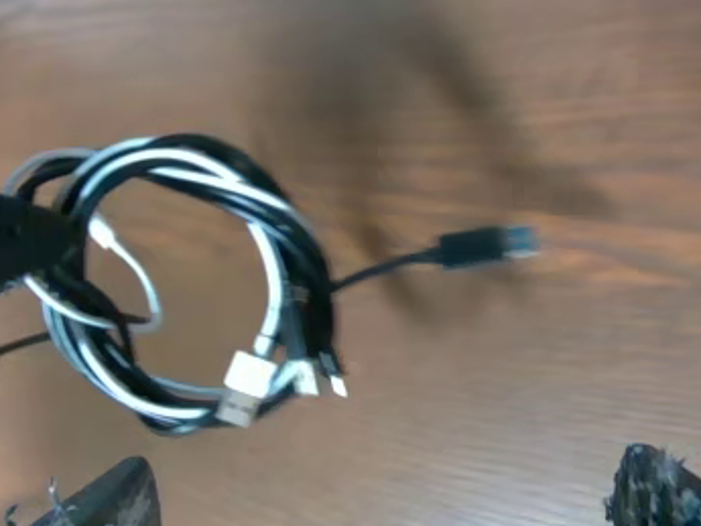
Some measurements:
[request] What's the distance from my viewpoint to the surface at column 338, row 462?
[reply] Approx. 13.7 in
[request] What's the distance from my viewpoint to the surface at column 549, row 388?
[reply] Approx. 11.6 in
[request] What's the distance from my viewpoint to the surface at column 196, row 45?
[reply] Approx. 19.6 in
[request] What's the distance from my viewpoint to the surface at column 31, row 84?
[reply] Approx. 24.9 in
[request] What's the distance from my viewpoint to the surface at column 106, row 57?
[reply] Approx. 22.3 in
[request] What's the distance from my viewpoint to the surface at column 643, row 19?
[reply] Approx. 12.1 in
